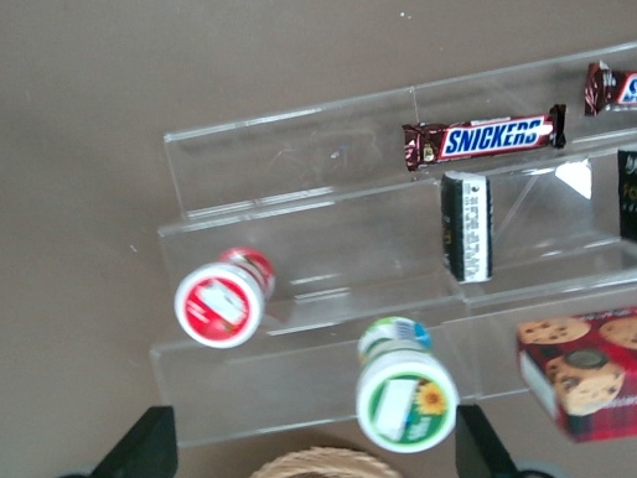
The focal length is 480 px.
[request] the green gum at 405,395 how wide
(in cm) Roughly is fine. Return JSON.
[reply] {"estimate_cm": 5}
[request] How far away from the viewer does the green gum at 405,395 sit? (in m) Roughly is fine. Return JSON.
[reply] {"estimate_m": 0.26}
